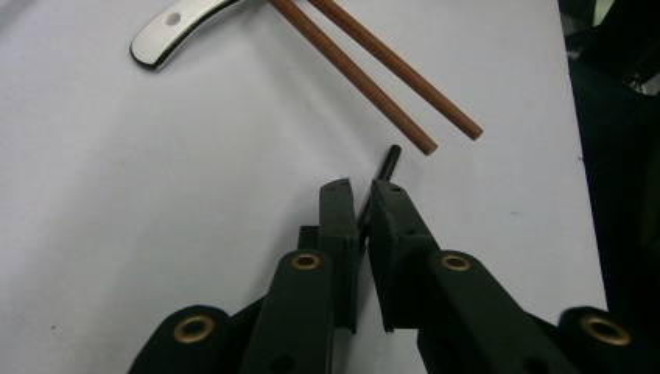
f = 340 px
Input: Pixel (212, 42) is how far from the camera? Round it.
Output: 14 centimetres
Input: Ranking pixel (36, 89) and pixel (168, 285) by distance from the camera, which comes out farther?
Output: pixel (36, 89)
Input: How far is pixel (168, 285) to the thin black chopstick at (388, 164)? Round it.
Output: 8 centimetres
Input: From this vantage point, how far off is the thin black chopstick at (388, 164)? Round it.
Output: 13 centimetres
